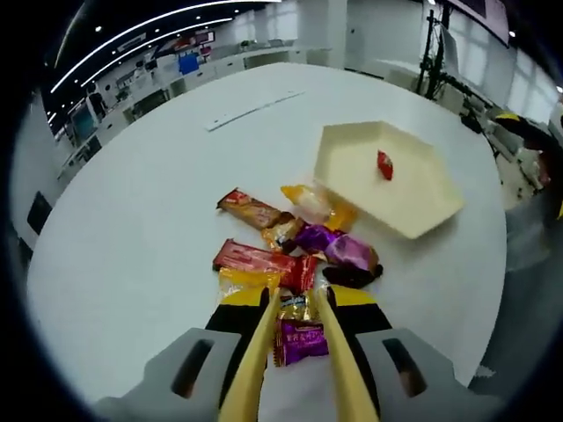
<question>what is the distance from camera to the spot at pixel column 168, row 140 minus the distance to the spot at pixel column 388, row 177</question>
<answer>127 mm</answer>
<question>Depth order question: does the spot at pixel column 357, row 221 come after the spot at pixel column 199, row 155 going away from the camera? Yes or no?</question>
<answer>no</answer>
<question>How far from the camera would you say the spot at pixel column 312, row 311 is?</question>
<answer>125 mm</answer>
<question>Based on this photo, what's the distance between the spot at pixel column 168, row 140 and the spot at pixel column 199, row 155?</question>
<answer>161 mm</answer>
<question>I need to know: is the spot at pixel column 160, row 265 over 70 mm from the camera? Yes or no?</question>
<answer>yes</answer>
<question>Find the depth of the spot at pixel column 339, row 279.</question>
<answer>147 mm</answer>
